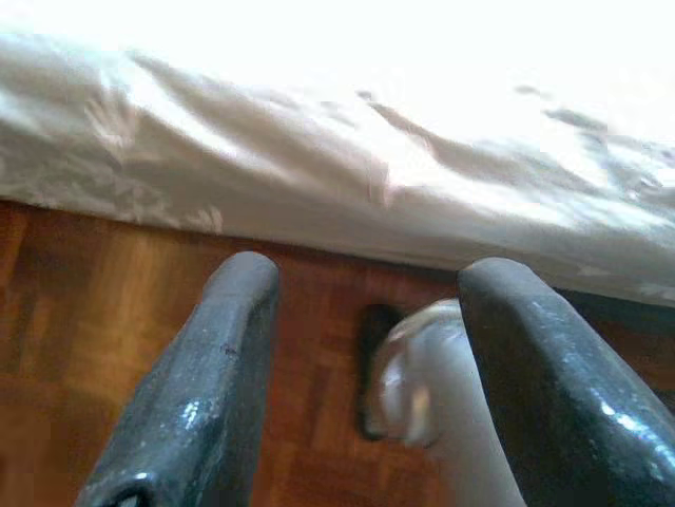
- Say the depth of the cream bedsheet at x=316, y=158. A rough figure will do.
- ~281mm.
- Can you tell how far the point at x=324, y=314 is from the camera? A rough figure will do.
- ~674mm.
- How much further away from here is the point at x=308, y=110 than the point at x=506, y=260? A rough figure will do.
- ~169mm.
- closer one? the point at x=346, y=116 / the point at x=327, y=270
- The point at x=346, y=116.
